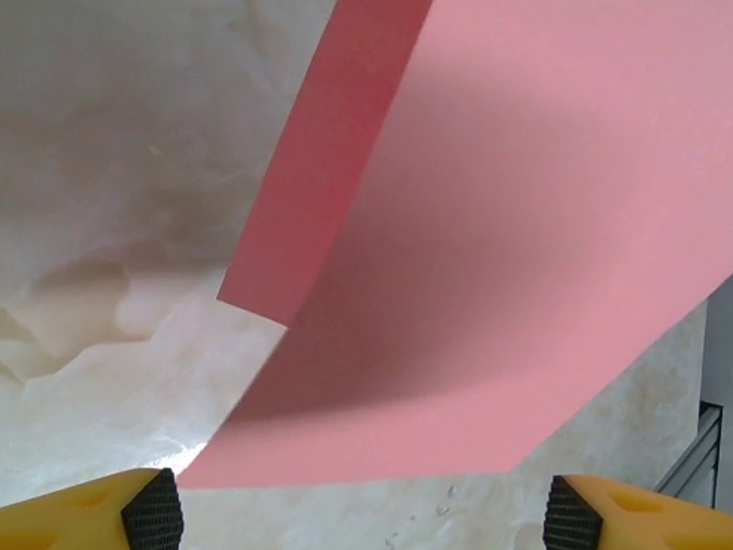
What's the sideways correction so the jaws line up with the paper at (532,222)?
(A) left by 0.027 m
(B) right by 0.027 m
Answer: (B) right by 0.027 m
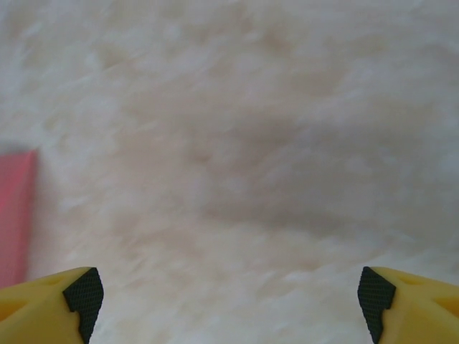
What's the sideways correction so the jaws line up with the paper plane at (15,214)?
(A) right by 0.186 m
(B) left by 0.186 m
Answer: (B) left by 0.186 m
